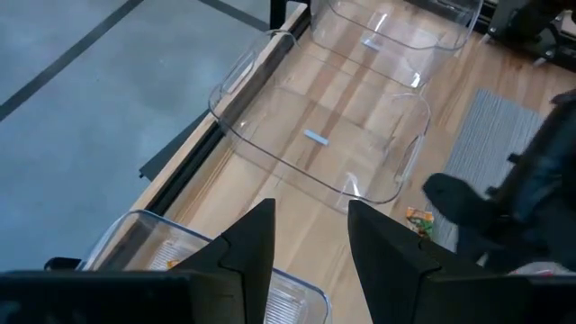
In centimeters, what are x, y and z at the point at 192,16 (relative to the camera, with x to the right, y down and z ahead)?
(-58.9, -89.3, 174.3)

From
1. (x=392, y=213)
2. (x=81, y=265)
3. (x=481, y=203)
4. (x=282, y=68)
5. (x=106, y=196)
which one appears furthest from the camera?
(x=106, y=196)

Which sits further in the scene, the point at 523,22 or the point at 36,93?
the point at 36,93

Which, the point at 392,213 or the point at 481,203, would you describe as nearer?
the point at 481,203

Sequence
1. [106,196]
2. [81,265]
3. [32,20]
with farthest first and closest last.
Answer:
[32,20], [106,196], [81,265]

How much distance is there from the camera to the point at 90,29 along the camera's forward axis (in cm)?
167.4

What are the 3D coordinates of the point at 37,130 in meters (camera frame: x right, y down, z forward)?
(-1.222, -0.164, 1.394)

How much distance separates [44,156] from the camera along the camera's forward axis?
1344 mm

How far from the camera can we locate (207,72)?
1.580 meters

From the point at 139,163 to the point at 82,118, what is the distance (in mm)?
408

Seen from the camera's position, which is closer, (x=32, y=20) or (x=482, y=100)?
(x=482, y=100)

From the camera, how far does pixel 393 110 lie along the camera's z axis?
0.499 metres

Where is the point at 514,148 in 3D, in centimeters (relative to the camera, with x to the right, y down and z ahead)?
(37.6, -2.8, 48.4)

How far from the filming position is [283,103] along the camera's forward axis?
1.610ft

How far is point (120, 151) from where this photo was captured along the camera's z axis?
1369mm

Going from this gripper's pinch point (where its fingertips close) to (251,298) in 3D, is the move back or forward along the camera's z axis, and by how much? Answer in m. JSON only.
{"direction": "back", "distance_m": 0.043}

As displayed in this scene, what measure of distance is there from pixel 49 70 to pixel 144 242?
5.603 ft

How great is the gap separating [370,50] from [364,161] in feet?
0.761

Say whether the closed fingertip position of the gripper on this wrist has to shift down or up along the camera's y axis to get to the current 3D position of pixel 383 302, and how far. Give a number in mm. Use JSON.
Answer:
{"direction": "down", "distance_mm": 18}

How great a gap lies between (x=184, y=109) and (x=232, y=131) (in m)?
1.145

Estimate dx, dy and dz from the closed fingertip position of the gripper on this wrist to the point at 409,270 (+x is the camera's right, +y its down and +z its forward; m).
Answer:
(0.016, 0.004, -0.046)

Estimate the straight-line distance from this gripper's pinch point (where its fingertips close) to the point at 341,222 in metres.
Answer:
0.319

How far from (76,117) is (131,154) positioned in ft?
1.225

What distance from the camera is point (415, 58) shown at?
46.7 centimetres

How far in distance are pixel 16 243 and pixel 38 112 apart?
25.71 inches

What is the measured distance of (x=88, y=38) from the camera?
5.399 feet

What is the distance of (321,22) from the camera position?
0.565 metres
